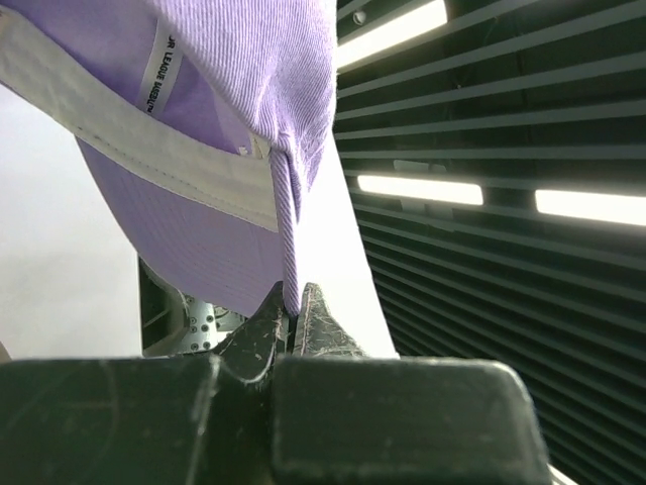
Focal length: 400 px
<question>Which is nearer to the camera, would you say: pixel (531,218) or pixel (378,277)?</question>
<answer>pixel (531,218)</answer>
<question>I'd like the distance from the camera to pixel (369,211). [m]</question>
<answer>3.67 m</answer>
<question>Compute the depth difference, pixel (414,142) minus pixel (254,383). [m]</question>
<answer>2.79 m</answer>
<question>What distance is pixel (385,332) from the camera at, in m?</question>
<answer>1.03 m</answer>
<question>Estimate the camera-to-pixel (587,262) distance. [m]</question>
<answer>2.01 m</answer>
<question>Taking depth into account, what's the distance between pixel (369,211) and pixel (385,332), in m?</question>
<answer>2.71 m</answer>
